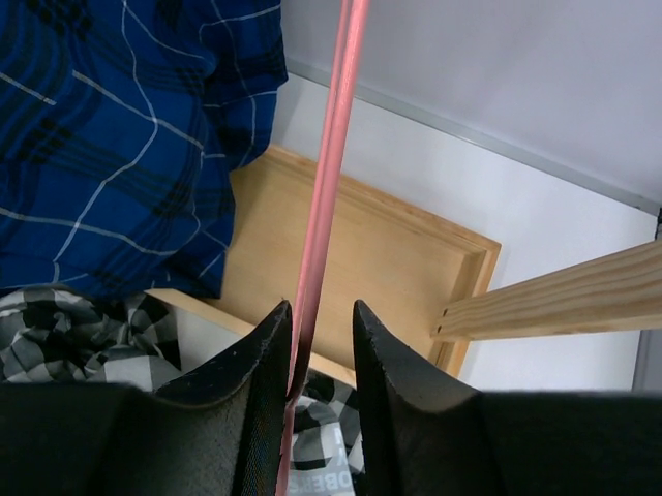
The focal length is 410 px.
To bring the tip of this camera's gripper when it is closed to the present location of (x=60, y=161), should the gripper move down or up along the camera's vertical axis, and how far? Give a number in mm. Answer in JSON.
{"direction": "up", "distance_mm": 78}

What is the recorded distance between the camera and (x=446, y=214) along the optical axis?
58.6 cm

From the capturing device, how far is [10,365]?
1.306 feet

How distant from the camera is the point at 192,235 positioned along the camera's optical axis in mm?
412

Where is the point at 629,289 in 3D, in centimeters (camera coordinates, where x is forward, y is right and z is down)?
(22.5, 16.8, 2.2)

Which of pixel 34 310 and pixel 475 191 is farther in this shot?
pixel 475 191

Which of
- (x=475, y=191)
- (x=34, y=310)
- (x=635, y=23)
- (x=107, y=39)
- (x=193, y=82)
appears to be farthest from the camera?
(x=475, y=191)

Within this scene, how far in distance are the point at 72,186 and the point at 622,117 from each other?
2.008 feet

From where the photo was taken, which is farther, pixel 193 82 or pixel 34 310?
pixel 34 310

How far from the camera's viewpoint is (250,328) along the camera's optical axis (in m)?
0.468

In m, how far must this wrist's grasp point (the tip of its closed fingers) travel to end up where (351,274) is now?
0.394

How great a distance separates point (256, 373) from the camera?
0.275 ft

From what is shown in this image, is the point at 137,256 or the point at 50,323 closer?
the point at 137,256

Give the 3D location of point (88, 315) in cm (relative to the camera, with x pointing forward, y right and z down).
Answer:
(45.6, -27.5, 7.3)

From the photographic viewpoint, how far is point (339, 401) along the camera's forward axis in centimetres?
49.4

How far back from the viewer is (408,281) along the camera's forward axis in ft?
1.794

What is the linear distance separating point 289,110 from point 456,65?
24.2 cm

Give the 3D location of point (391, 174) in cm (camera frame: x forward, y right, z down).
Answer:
(59.3, 8.9, -11.3)

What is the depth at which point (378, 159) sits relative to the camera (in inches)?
23.49

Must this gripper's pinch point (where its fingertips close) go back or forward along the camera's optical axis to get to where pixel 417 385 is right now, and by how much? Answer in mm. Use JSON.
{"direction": "back", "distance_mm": 72}

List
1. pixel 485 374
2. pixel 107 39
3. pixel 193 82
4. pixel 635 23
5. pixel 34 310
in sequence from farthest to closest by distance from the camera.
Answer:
pixel 485 374 → pixel 34 310 → pixel 635 23 → pixel 193 82 → pixel 107 39

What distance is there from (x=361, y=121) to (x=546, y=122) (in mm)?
262

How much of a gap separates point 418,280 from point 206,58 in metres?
0.366

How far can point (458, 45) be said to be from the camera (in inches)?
19.74

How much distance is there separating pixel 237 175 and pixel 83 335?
0.892 ft

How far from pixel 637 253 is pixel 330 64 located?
50.4 cm

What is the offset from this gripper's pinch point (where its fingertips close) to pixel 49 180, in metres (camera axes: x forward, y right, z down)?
(0.112, -0.180, -0.067)
